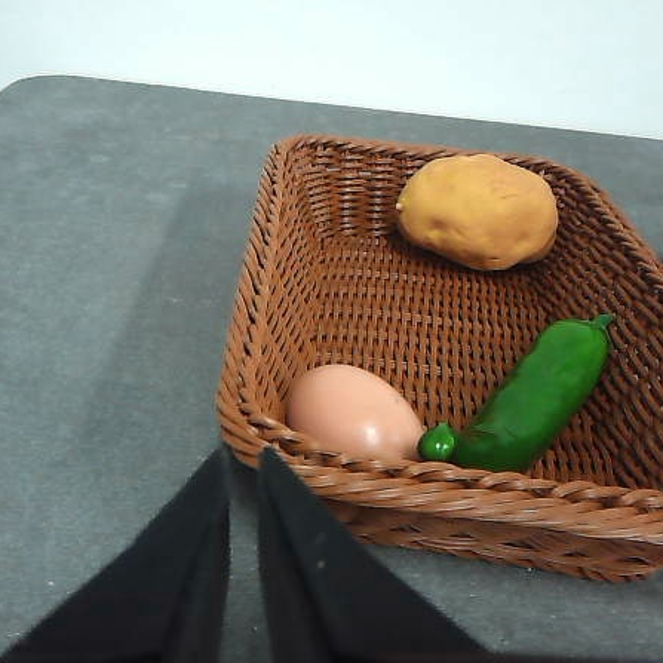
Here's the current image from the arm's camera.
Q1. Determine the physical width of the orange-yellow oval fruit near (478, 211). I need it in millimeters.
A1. 62 mm wide.

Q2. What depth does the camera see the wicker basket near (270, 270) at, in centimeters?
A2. About 29.8 cm.

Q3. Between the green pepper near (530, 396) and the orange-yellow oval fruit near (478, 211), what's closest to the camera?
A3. The green pepper is nearer.

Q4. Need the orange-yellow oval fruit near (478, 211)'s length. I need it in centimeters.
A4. 9.2 cm, roughly.

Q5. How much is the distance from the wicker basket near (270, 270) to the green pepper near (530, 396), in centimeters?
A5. Just about 11.8 cm.

